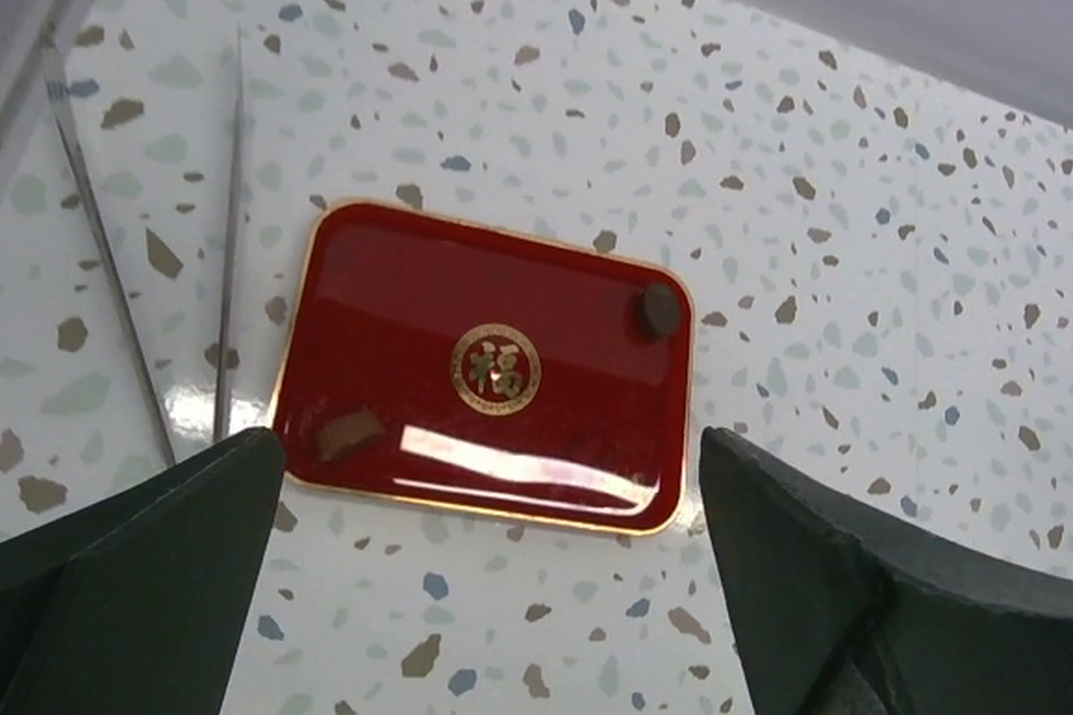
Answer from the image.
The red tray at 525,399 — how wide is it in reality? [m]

I'd put it at 0.169 m.

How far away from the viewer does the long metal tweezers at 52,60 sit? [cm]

Roughly 41.6 cm from the viewpoint.

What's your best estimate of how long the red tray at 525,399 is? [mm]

Maybe 243 mm.

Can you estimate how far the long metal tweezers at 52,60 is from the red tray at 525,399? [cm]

I'd say 34.0 cm.

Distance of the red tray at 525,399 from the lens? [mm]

It's roughly 434 mm from the lens.

